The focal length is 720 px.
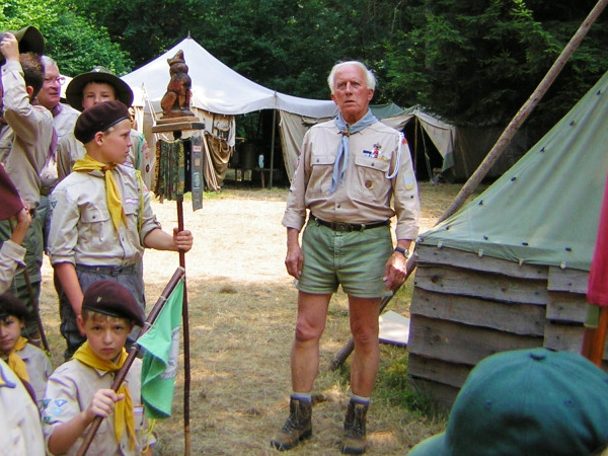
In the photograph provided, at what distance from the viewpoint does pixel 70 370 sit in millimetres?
2944

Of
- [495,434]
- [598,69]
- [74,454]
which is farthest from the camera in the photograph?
[598,69]

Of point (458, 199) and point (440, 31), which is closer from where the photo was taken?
point (458, 199)

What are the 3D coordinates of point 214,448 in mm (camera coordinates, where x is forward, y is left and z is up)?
(3928, 492, -1209)

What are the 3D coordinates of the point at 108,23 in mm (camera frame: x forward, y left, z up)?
(32240, 8822, 9238)

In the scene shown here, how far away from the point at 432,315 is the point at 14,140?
273 centimetres

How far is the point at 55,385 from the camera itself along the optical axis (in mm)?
2900

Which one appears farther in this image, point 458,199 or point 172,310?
point 458,199

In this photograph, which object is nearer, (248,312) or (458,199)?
(458,199)

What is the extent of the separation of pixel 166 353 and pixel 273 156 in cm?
1720

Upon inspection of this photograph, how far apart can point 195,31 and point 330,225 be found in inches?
1107

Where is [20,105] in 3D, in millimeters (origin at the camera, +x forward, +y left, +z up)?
(3951, 1576, 680)

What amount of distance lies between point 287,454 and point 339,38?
25570 millimetres

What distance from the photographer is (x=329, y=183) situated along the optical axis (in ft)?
12.8

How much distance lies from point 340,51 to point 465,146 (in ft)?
30.9

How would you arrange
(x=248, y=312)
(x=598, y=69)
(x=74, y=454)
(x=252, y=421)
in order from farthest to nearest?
(x=598, y=69), (x=248, y=312), (x=252, y=421), (x=74, y=454)

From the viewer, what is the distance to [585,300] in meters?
3.71

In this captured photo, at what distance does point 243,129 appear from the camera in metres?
28.5

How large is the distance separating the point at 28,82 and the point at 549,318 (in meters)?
3.38

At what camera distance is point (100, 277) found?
3.40 metres

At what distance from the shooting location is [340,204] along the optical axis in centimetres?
386

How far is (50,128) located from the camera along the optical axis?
4412mm

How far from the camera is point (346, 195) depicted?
152 inches
